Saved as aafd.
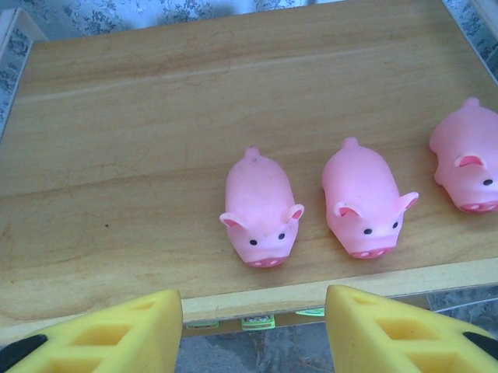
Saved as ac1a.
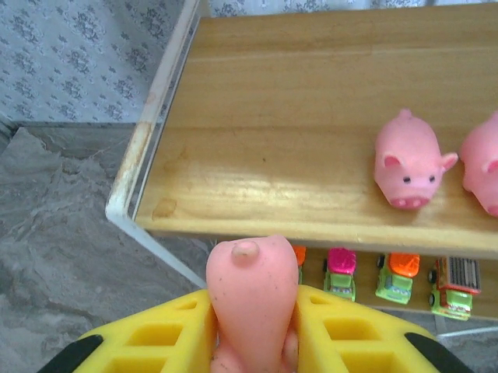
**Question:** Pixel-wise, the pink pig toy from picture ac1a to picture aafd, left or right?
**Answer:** Left.

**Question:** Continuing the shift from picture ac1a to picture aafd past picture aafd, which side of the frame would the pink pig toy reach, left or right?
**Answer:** Left.

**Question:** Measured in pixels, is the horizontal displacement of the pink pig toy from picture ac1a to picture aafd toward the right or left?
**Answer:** Left.

